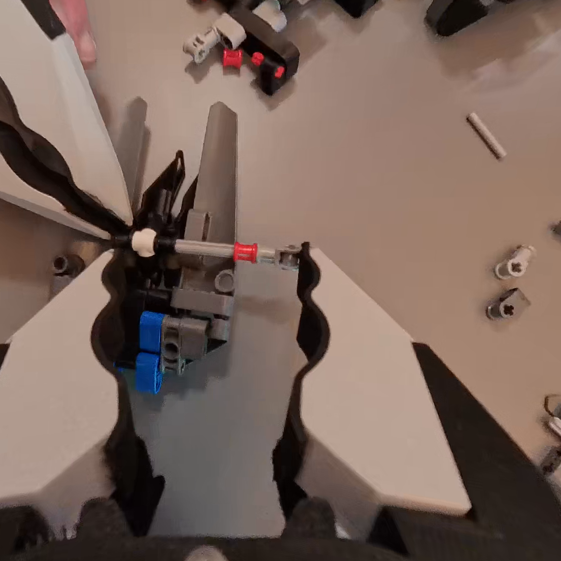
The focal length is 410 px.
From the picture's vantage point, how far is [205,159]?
162 mm

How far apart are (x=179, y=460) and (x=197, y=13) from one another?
0.20 metres

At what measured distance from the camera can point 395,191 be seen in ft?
0.63

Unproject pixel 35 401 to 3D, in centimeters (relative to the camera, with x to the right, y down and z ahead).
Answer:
(-4.6, 2.3, 6.9)

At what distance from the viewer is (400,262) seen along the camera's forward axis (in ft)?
0.62

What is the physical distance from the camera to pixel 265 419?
0.545ft

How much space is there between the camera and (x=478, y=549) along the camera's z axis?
0.198ft

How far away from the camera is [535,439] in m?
0.19

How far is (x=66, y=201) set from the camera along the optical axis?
0.430ft

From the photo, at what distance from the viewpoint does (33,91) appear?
0.359ft

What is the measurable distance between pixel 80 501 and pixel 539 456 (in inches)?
7.31

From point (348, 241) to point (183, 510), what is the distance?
5.09 inches

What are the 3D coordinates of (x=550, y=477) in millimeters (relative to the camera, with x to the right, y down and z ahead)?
(101, 76, 177)

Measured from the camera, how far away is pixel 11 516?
2.04 inches

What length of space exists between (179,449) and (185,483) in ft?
0.04

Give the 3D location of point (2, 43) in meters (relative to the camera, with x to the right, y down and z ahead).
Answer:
(-0.076, -0.065, 0.101)
